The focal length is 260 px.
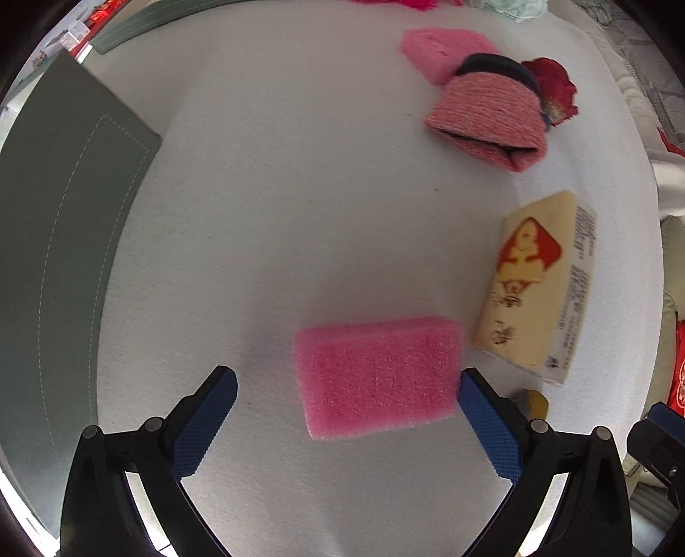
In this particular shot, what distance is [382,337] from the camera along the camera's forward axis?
3.64 inches

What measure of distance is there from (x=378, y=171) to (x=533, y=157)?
0.07 m

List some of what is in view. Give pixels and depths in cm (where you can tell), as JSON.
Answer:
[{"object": "yellow tissue pack", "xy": [543, 286]}, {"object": "grey-green box wall", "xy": [55, 256]}, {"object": "pink knit hat", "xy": [488, 120], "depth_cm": 7.8}, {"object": "white felt table", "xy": [300, 214], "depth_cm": 10.7}, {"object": "pink sponge", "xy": [376, 376], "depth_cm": 9.2}]

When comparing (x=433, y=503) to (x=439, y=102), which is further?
(x=433, y=503)

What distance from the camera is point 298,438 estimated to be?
0.359 feet

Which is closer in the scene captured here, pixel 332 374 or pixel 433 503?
pixel 332 374

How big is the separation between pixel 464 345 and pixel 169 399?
149 mm

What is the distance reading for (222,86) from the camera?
10.2 cm

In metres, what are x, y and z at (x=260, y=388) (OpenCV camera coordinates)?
(-0.037, 0.043, 0.108)

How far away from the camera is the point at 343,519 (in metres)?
0.11

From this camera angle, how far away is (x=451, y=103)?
8.5 centimetres

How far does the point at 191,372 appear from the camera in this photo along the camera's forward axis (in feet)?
0.34

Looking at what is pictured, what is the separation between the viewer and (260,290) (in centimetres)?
10.7

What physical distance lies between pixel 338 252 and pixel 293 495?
129 mm

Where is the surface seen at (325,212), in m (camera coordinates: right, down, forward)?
(-0.008, -0.034, 0.108)

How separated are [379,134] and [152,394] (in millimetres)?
174

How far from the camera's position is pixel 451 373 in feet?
0.31
